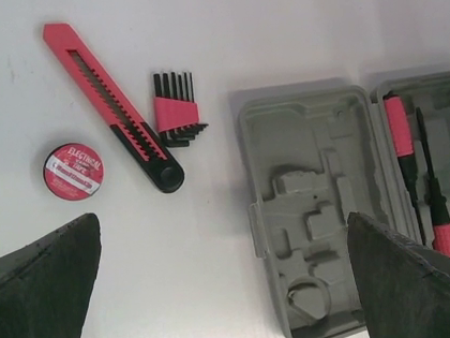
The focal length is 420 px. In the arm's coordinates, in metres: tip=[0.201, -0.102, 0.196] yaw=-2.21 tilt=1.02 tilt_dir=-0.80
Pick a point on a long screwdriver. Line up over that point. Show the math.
Long screwdriver: at (446, 238)
Going straight down, the gripper lands at: (167, 226)
Offset right in the image: about 0.245 m
Offset up in the image: about -0.014 m
Image right, in the arm's axes = (cos(yaw), sin(yaw)) = (cos(-2.21), sin(-2.21)) = (-0.597, -0.803)
Image up, in the arm's axes = (-sin(yaw), cos(yaw)) = (0.803, -0.597)
Move = offset right * image right + offset up * image up = 0.245 * (-0.597, -0.803) + (-0.014) * (0.803, -0.597) = (-0.158, -0.188) m
Target = tip + move = (0.201, -0.102) + (-0.158, -0.188) = (0.043, -0.290) m
Length of the move = sqrt((-0.158)^2 + (-0.188)^2) = 0.246 m
Lined up to begin with (within 0.02 m)? 0.246 >= 0.02, so no
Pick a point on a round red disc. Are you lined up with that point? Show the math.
Round red disc: at (72, 171)
Going straight down, the gripper lands at: (167, 226)
Offset right in the image: about -0.072 m
Offset up in the image: about 0.040 m
Image right, in the arm's axes = (cos(yaw), sin(yaw)) = (cos(-2.21), sin(-2.21)) = (-0.597, -0.803)
Image up, in the arm's axes = (-sin(yaw), cos(yaw)) = (0.803, -0.597)
Move = offset right * image right + offset up * image up = -0.072 * (-0.597, -0.803) + 0.040 * (0.803, -0.597) = (0.075, 0.034) m
Target = tip + move = (0.201, -0.102) + (0.075, 0.034) = (0.276, -0.068) m
Length of the move = sqrt(0.075^2 + 0.034^2) = 0.082 m
Lined up (within 0.02 m)? 0.082 >= 0.02, so no
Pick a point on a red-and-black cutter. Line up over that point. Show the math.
Red-and-black cutter: at (117, 112)
Going straight down, the gripper lands at: (167, 226)
Offset right in the image: about -0.041 m
Offset up in the image: about 0.087 m
Image right, in the arm's axes = (cos(yaw), sin(yaw)) = (cos(-2.21), sin(-2.21)) = (-0.597, -0.803)
Image up, in the arm's axes = (-sin(yaw), cos(yaw)) = (0.803, -0.597)
Move = offset right * image right + offset up * image up = -0.041 * (-0.597, -0.803) + 0.087 * (0.803, -0.597) = (0.094, -0.019) m
Target = tip + move = (0.201, -0.102) + (0.094, -0.019) = (0.295, -0.121) m
Length of the move = sqrt(0.094^2 + (-0.019)^2) = 0.096 m
Lined up to begin with (within 0.02 m)? 0.096 >= 0.02, so no
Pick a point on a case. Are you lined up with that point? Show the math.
Case: at (317, 145)
Going straight down, the gripper lands at: (167, 226)
Offset right in the image: about 0.126 m
Offset up in the image: about 0.067 m
Image right, in the arm's axes = (cos(yaw), sin(yaw)) = (cos(-2.21), sin(-2.21)) = (-0.597, -0.803)
Image up, in the arm's axes = (-sin(yaw), cos(yaw)) = (0.803, -0.597)
Move = offset right * image right + offset up * image up = 0.126 * (-0.597, -0.803) + 0.067 * (0.803, -0.597) = (-0.021, -0.141) m
Target = tip + move = (0.201, -0.102) + (-0.021, -0.141) = (0.180, -0.243) m
Length of the move = sqrt((-0.021)^2 + (-0.141)^2) = 0.143 m
Lined up (within 0.02 m)? 0.143 >= 0.02, so no
